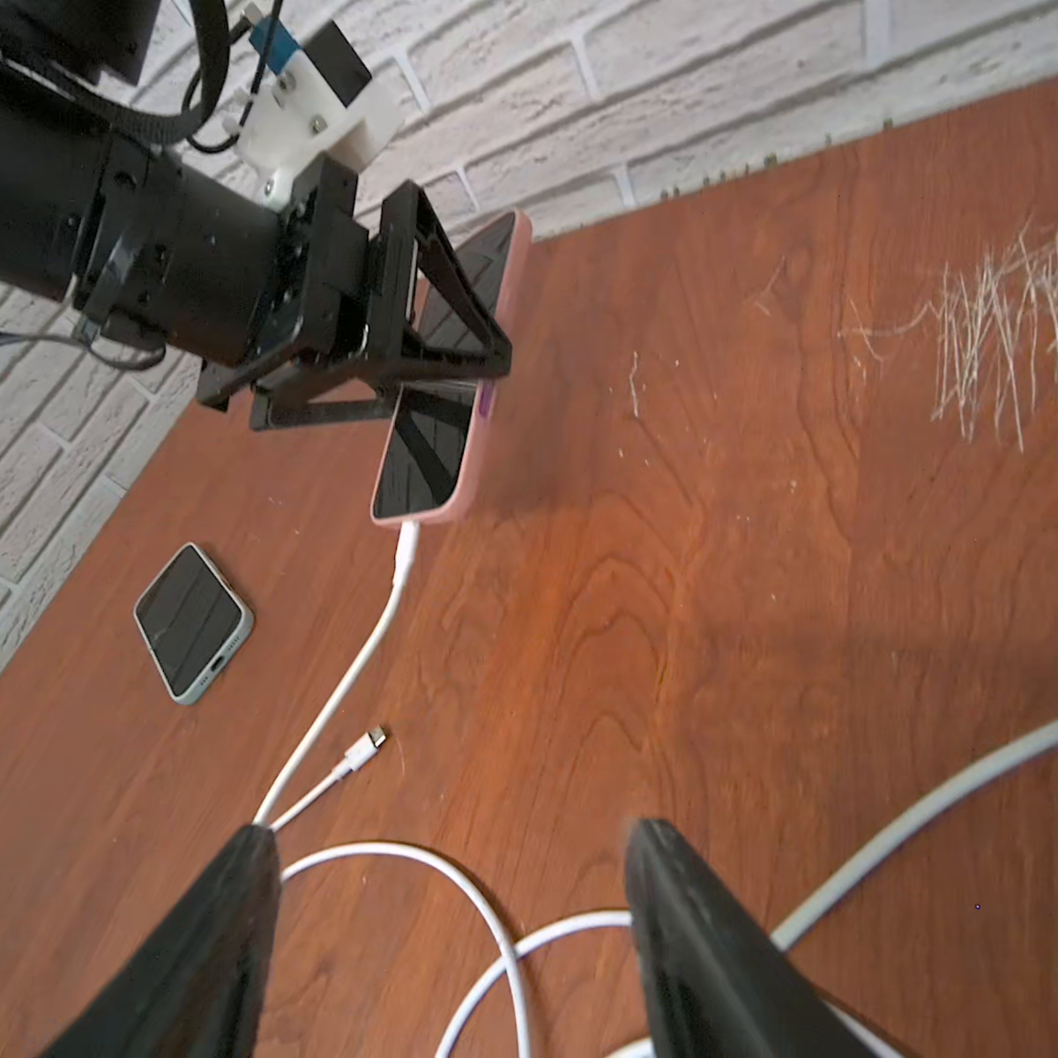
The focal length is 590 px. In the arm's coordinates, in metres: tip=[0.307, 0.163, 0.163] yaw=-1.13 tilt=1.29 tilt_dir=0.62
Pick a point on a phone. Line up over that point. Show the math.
Phone: pixel (428, 450)
Spot straight below the gripper: (701, 1000)
Error right in the picture ≈ -0.049 m
Error up in the picture ≈ 0.180 m
Picture right, in the arm's axes = (cos(yaw), sin(yaw)) = (cos(-1.13), sin(-1.13)) = (0.427, -0.904)
Picture up, in the arm's axes = (-sin(yaw), cos(yaw)) = (0.904, 0.427)
Move = error right × picture right + error up × picture up = -0.049 × (0.427, -0.904) + 0.180 × (0.904, 0.427) = (0.142, 0.121) m
Target = tip + move = (0.307, 0.163) + (0.142, 0.121) = (0.449, 0.284) m
Length of the move = √(0.142² + 0.121²) = 0.187 m
Lined up before the move (within 0.02 m)? 0.187 ≥ 0.02, so no
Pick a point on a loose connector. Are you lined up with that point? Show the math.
Loose connector: pixel (368, 740)
Spot straight below the gripper: (701, 1000)
Error right in the picture ≈ -0.139 m
Error up in the picture ≈ 0.108 m
Picture right, in the arm's axes = (cos(yaw), sin(yaw)) = (cos(-1.13), sin(-1.13)) = (0.427, -0.904)
Picture up, in the arm's axes = (-sin(yaw), cos(yaw)) = (0.904, 0.427)
Move = error right × picture right + error up × picture up = -0.139 × (0.427, -0.904) + 0.108 × (0.904, 0.427) = (0.038, 0.172) m
Target = tip + move = (0.307, 0.163) + (0.038, 0.172) = (0.345, 0.335) m
Length of the move = √(0.038² + 0.172²) = 0.176 m
Lined up (within 0.02 m)? 0.176 ≥ 0.02, so no
